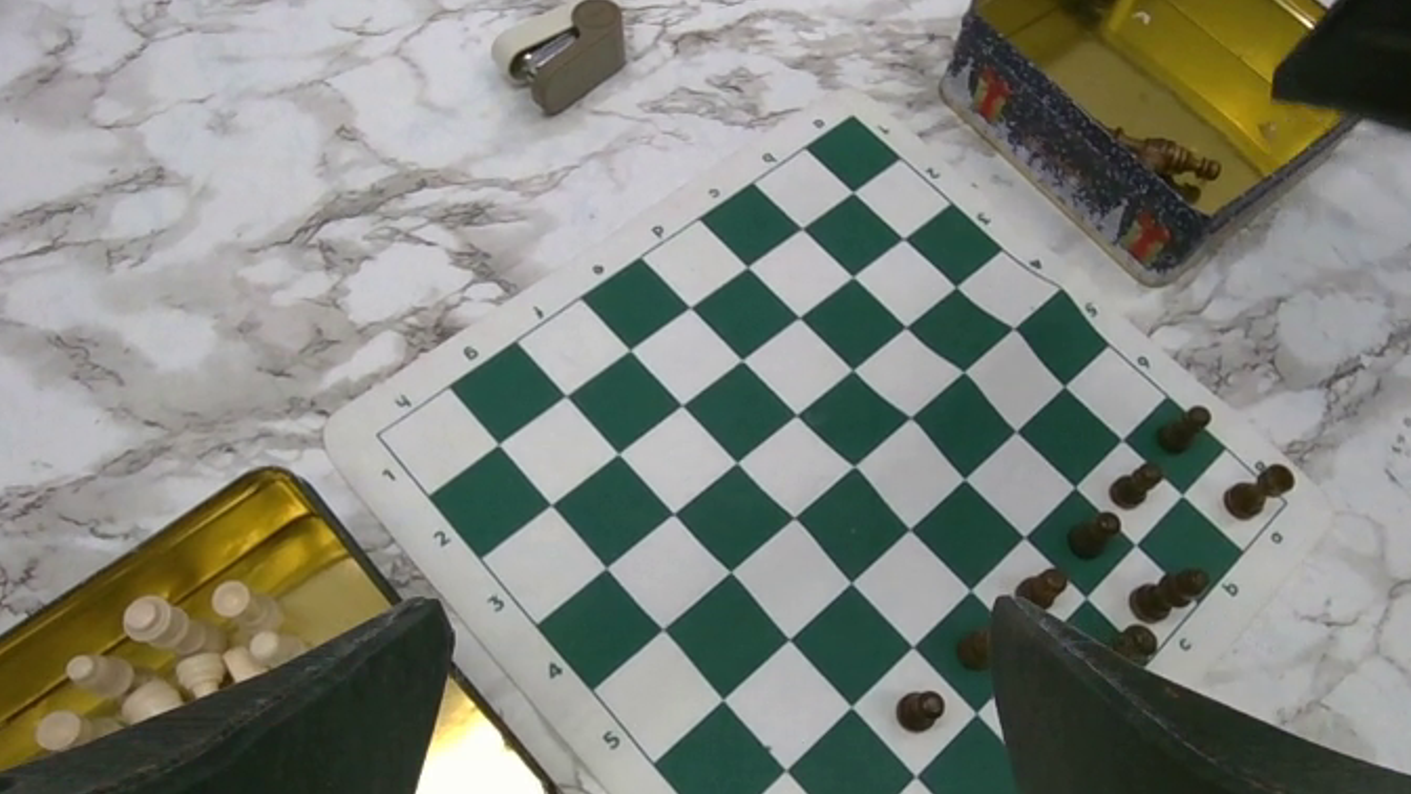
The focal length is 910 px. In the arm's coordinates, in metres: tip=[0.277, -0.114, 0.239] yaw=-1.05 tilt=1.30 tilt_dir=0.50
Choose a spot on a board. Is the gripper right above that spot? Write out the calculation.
Board: pixel (723, 471)
Where the gripper would land: (684, 792)
Offset right in the picture: about 0.012 m
Offset up in the picture: about 0.136 m
Picture right, in the arm's axes = (cos(yaw), sin(yaw)) = (cos(-1.05), sin(-1.05)) = (0.498, -0.867)
Picture up, in the arm's axes = (-sin(yaw), cos(yaw)) = (0.867, 0.498)
Move = offset right * picture right + offset up * picture up = 0.012 * (0.498, -0.867) + 0.136 * (0.867, 0.498) = (0.124, 0.057) m
Goal = tip + move = (0.277, -0.114) + (0.124, 0.057) = (0.401, -0.057) m
Distance to move = sqrt(0.124^2 + 0.057^2) = 0.136 m
Lined up (within 0.02 m)? 0.136 >= 0.02, so no
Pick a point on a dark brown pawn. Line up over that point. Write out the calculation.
Dark brown pawn: pixel (1181, 429)
Where the gripper would land: (684, 792)
Offset right in the picture: about 0.223 m
Offset up in the picture: about 0.159 m
Picture right, in the arm's axes = (cos(yaw), sin(yaw)) = (cos(-1.05), sin(-1.05)) = (0.498, -0.867)
Picture up, in the arm's axes = (-sin(yaw), cos(yaw)) = (0.867, 0.498)
Move = offset right * picture right + offset up * picture up = 0.223 * (0.498, -0.867) + 0.159 * (0.867, 0.498) = (0.249, -0.114) m
Goal = tip + move = (0.277, -0.114) + (0.249, -0.114) = (0.526, -0.228) m
Distance to move = sqrt(0.249^2 + (-0.114)^2) = 0.274 m
Lined up to begin with (within 0.02 m)? 0.274 >= 0.02, so no
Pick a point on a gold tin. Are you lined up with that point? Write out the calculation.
Gold tin: pixel (259, 534)
Where the gripper would land: (684, 792)
Offset right in the picture: about -0.168 m
Offset up in the picture: about 0.091 m
Picture right, in the arm's axes = (cos(yaw), sin(yaw)) = (cos(-1.05), sin(-1.05)) = (0.498, -0.867)
Picture up, in the arm's axes = (-sin(yaw), cos(yaw)) = (0.867, 0.498)
Move = offset right * picture right + offset up * picture up = -0.168 * (0.498, -0.867) + 0.091 * (0.867, 0.498) = (-0.005, 0.191) m
Goal = tip + move = (0.277, -0.114) + (-0.005, 0.191) = (0.272, 0.077) m
Distance to move = sqrt((-0.005)^2 + 0.191^2) = 0.191 m
Lined up (within 0.02 m)? 0.191 >= 0.02, so no
